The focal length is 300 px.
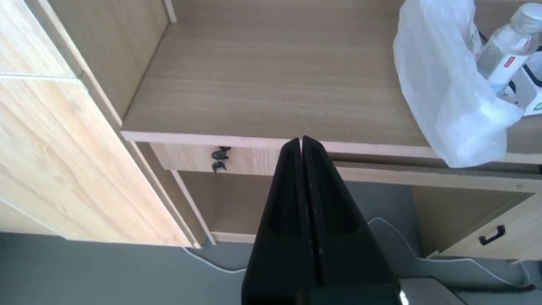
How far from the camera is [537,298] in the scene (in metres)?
0.997

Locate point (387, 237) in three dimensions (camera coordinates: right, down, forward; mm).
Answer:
(431, 316, 1114)

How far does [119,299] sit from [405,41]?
1.131 metres

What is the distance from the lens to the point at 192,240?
1000 millimetres

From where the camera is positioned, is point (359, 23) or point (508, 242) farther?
point (508, 242)

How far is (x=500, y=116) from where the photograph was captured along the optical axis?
38.0cm

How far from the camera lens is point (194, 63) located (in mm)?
611

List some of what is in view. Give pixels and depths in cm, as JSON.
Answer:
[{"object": "bag", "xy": [440, 74], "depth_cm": 44.6}]

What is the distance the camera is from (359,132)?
50.9cm

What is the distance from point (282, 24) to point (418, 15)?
289 mm

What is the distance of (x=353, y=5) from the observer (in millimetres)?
745

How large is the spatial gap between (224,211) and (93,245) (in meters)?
0.524

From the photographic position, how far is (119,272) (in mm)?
1062

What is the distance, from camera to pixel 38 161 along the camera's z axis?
0.621 meters

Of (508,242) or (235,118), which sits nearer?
(235,118)

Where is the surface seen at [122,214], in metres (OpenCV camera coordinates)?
(-0.410, 0.172, 0.824)

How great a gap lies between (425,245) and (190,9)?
3.431 ft

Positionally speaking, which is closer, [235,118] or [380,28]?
[235,118]
